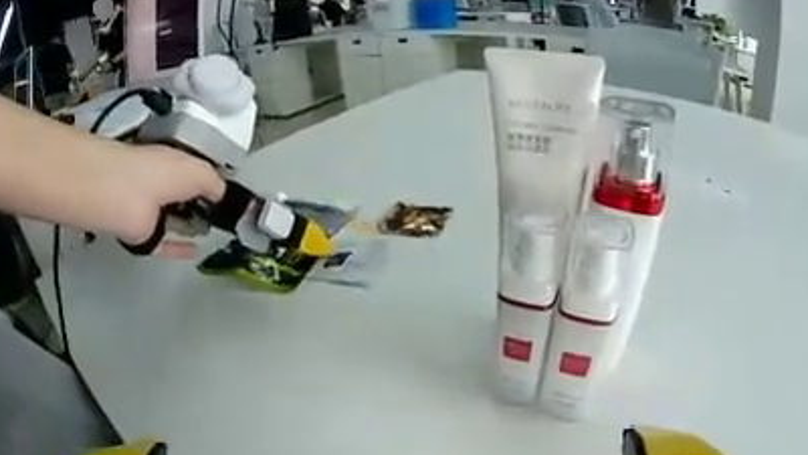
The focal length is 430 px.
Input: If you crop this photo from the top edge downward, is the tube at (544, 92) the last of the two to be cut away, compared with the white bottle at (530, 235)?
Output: No.
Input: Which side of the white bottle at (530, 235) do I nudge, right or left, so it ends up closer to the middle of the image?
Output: Right.
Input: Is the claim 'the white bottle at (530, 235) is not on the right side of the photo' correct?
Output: No.
